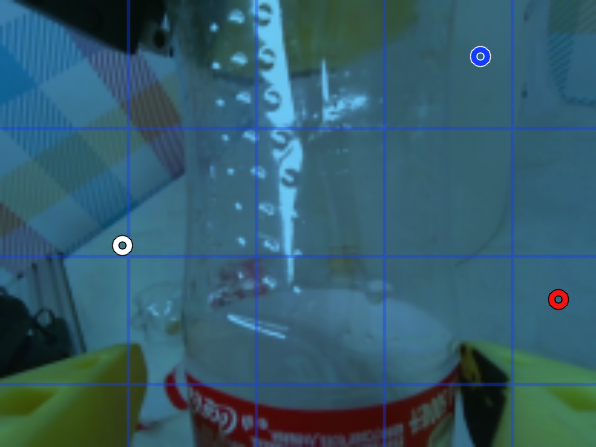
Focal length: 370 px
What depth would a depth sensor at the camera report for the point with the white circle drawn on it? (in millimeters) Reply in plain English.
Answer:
Roughly 641 mm.
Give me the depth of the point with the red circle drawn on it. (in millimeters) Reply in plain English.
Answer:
It's 328 mm away.
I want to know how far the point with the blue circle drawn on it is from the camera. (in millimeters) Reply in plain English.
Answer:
236 mm, roughly.
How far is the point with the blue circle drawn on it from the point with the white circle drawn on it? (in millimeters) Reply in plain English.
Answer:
I get 604 mm.
